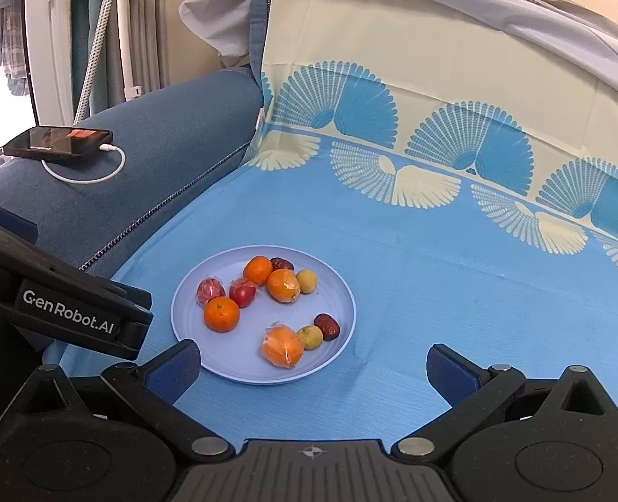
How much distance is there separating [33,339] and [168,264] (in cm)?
20.6

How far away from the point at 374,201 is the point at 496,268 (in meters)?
0.242

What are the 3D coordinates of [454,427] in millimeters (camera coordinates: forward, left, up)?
(61, -30, -36)

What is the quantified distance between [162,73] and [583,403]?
4.132ft

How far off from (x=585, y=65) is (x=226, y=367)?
82.1 centimetres

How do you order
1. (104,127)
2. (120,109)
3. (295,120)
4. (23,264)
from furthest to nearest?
1. (295,120)
2. (120,109)
3. (104,127)
4. (23,264)

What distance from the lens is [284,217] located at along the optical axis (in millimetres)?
558

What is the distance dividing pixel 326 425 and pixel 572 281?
48.0cm

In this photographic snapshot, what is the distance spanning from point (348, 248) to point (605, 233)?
0.627 metres

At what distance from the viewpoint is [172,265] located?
0.437 meters

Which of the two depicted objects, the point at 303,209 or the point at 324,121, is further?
the point at 324,121

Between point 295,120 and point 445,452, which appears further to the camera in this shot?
point 295,120

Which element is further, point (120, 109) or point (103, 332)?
point (120, 109)

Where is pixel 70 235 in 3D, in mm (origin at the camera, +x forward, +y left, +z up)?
(333, 273, 21)

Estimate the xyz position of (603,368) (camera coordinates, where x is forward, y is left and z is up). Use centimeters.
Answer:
(33.3, -40.6, -15.8)

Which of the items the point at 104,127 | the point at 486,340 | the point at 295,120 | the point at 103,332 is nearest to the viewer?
the point at 103,332

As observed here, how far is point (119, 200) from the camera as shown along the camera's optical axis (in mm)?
400

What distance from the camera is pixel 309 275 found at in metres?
0.417

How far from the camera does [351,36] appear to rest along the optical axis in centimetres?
62.6

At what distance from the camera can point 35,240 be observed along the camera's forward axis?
0.630ft

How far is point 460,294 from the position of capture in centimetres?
44.0

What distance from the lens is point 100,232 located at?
0.379m

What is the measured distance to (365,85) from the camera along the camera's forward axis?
659 millimetres
